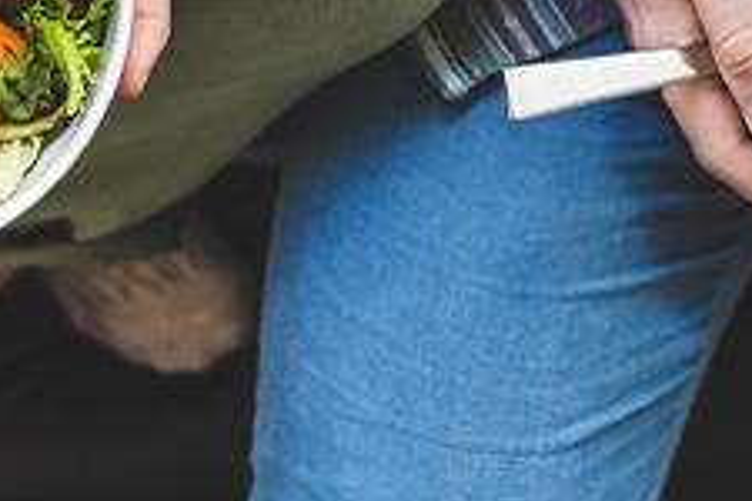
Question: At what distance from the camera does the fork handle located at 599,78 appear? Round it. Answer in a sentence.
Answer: From the lens, the fork handle located at 599,78 is about 42 in away.

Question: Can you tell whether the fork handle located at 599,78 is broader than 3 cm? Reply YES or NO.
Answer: NO

